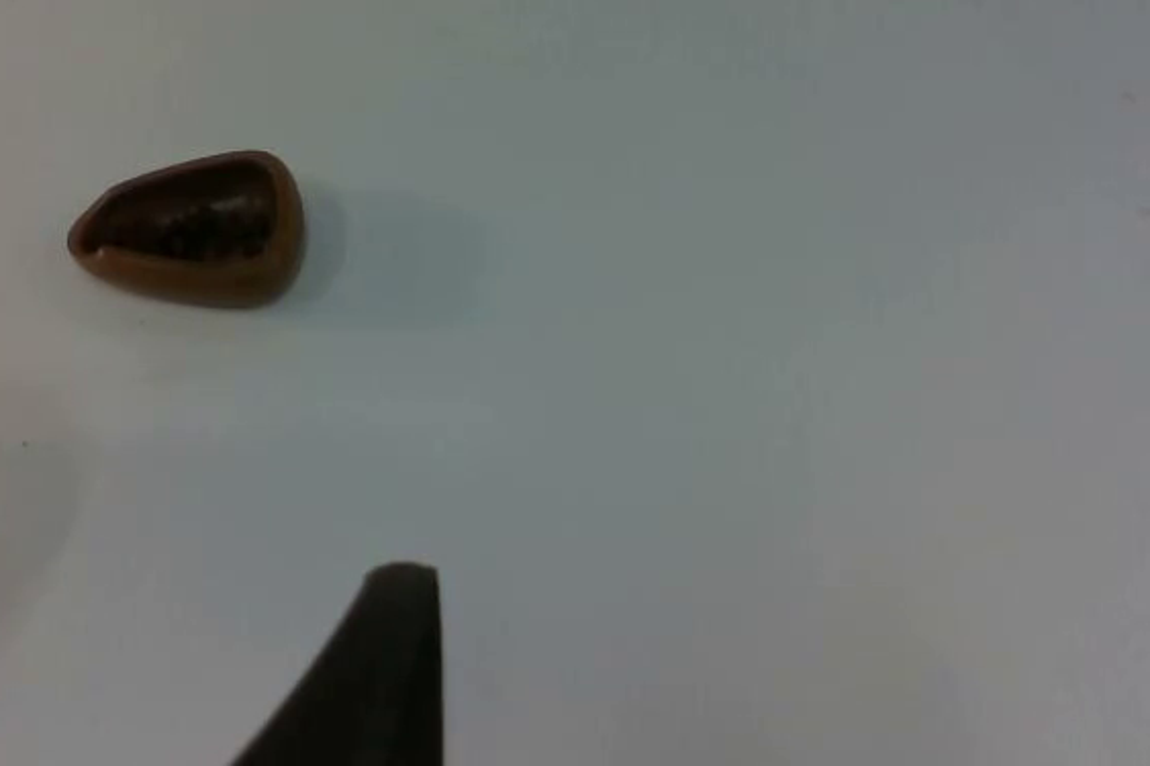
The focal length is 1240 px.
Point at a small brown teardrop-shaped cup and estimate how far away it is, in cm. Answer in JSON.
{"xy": [207, 233], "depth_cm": 52.5}
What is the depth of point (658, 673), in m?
0.401
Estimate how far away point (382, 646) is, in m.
0.099
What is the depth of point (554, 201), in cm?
54.1
